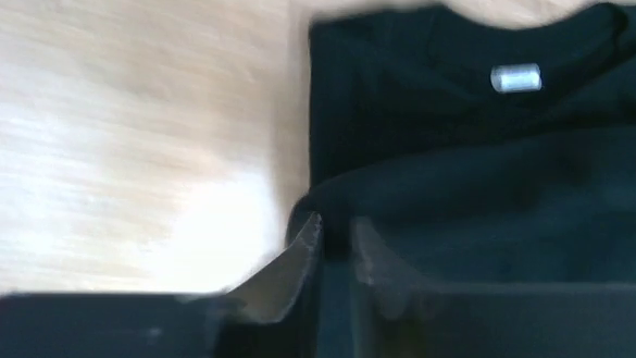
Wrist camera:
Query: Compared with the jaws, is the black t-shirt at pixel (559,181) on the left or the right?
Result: right
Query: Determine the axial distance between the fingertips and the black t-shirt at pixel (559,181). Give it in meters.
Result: 0.086 metres
